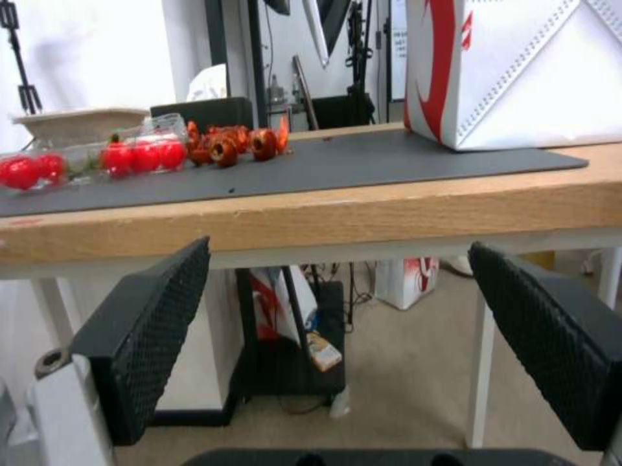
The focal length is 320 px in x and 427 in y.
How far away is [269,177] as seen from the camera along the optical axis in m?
0.286

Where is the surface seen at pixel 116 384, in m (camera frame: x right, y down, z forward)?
(-0.042, 0.024, 0.067)

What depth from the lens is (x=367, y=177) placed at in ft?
0.799

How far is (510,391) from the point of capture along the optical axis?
1.073 m

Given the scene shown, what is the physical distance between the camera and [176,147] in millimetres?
380

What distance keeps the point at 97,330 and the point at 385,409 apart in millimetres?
1157

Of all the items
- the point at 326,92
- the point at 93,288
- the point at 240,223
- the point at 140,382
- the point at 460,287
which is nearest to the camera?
the point at 140,382

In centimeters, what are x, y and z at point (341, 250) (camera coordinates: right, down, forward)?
(1.9, 0.9, 21.2)

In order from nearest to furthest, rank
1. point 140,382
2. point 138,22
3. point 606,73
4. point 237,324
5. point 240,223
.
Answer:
point 140,382
point 240,223
point 606,73
point 138,22
point 237,324

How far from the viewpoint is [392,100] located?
2414 millimetres

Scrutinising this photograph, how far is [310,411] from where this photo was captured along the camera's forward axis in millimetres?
1116

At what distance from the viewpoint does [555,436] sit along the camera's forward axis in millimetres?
929

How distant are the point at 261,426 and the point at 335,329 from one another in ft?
1.369

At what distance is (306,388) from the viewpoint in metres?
1.109

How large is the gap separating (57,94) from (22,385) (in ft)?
2.724

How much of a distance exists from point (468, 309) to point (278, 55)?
2.094 metres

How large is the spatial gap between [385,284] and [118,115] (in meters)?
1.352

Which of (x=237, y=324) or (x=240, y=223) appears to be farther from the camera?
(x=237, y=324)

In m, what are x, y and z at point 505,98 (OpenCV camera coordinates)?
(0.167, -0.089, 0.272)

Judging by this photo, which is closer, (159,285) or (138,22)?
(159,285)

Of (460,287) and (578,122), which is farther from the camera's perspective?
(460,287)

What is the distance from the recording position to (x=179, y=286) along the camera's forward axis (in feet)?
0.308

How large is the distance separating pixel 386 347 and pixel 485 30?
122.2 centimetres
